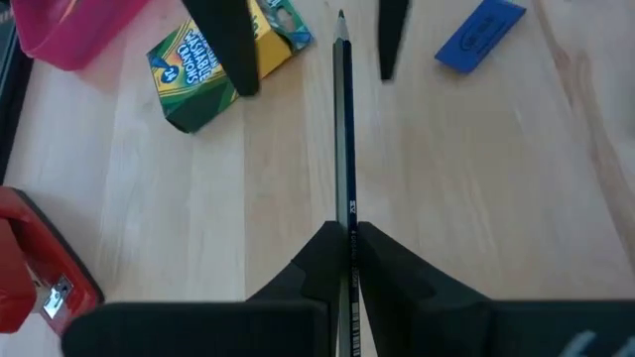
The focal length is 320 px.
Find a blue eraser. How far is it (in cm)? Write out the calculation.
Location: (479, 36)
Edges: (465, 20), (494, 46)
Size in pixels = sqrt((494 - 465)^2 + (46 - 20)^2) = 39 px
Actual size: about 2.1 cm
Distance from the camera = focal length * actual size / size in pixels = 320 * 2.1 / 39 = 17.2 cm
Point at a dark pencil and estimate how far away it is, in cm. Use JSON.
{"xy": [345, 129], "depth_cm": 10.6}
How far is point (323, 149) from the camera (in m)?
0.193
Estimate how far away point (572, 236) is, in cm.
13.5
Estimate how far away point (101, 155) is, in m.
0.275
